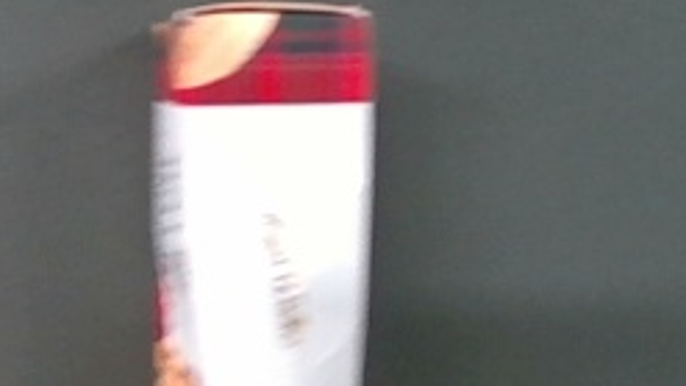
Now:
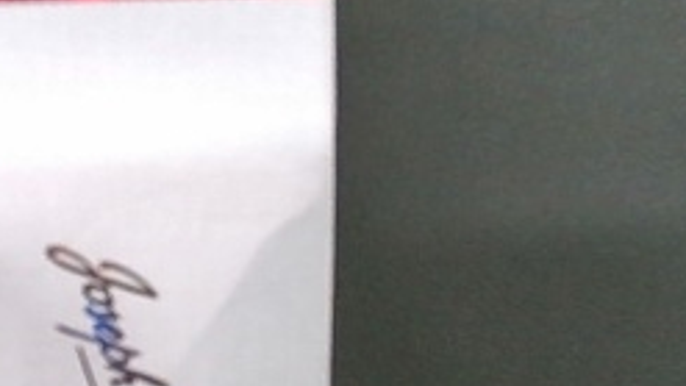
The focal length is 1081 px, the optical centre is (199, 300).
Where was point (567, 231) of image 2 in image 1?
[501, 211]
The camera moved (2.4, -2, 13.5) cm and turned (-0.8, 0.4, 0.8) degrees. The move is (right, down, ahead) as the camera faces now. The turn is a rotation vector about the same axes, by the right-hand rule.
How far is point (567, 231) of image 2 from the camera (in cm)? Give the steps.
Match in image 1: (501, 211)
Lens distortion: small
With the camera's turn undone = (501, 211) rotated by (0.8, -0.4, -0.8) degrees = (492, 192)
Disparity in x = 492 - 567 = -75 px
Pixels from centre = 492 - 199 = 293 px
Depth = (focal length * move right - pixels from centre * move ahead) / disparity = (1081 * 2.4 - 293 * 13.5) / (-75) = (2594.4 - 3955.5) / (-75) = -1361.1 / (-75) = 18.1 cm
